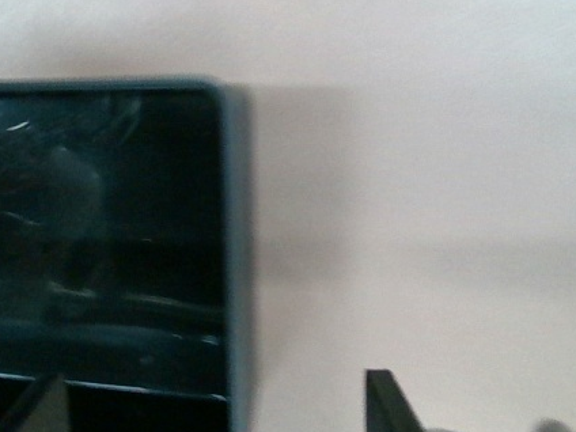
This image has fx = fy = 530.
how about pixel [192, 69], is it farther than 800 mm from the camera No
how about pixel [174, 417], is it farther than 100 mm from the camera Yes
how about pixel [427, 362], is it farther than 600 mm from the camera No
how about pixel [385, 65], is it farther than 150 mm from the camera Yes
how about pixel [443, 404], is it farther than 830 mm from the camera No
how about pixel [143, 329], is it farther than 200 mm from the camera Yes
